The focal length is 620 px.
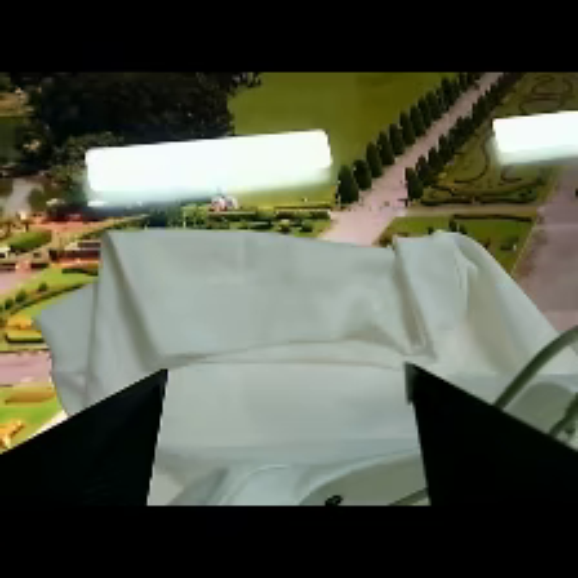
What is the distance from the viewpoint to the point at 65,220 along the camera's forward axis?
0.53 m

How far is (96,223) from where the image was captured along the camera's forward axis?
541 mm

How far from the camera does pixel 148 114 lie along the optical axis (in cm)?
57.0

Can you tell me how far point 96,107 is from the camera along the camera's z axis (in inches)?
21.84

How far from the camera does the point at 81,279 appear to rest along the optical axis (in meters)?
0.53

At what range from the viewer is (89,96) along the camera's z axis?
553mm
